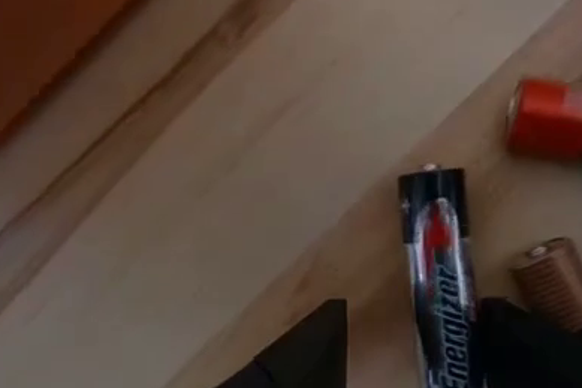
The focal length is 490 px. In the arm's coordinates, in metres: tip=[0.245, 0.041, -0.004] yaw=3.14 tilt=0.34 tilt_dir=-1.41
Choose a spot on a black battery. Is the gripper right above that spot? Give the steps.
Black battery: pixel (440, 306)
Spot straight below the gripper: (410, 321)
Gap right in the image ≈ 0.006 m
Gap up in the image ≈ 0.005 m
Image right, in the arm's axes = (cos(yaw), sin(yaw)) = (cos(3.14), sin(3.14)) = (-1.000, 0.002)
Image up, in the arm's axes = (-sin(yaw), cos(yaw)) = (-0.002, -1.000)
Move = gap right · image right + gap up · image up = 0.006 · (-1.000, 0.002) + 0.005 · (-0.002, -1.000) = (-0.006, -0.005) m
Target = tip + move = (0.245, 0.041) + (-0.006, -0.005) = (0.239, 0.036) m
Length of the move = √((-0.006)² + (-0.005)²) = 0.008 m
Lined up (within 0.02 m)? 0.008 < 0.02, so yes
